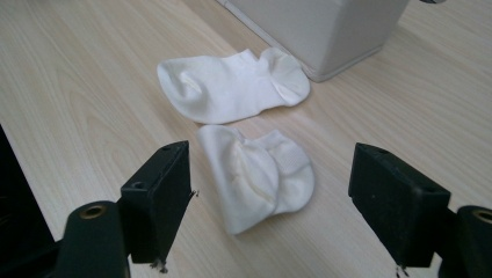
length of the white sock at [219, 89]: 14.4 cm
